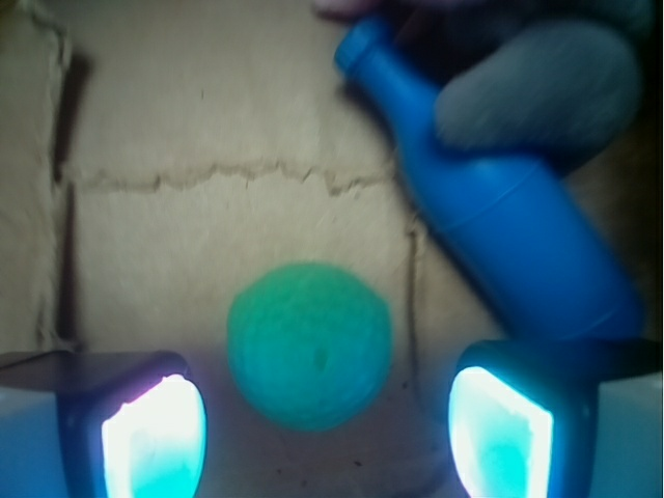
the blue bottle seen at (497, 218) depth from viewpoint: 3.2 in
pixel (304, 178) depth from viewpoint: 4.3 in
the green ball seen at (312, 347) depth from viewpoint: 2.9 in
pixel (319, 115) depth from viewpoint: 4.3 in
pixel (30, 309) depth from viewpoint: 3.6 in
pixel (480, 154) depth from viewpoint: 3.0 in
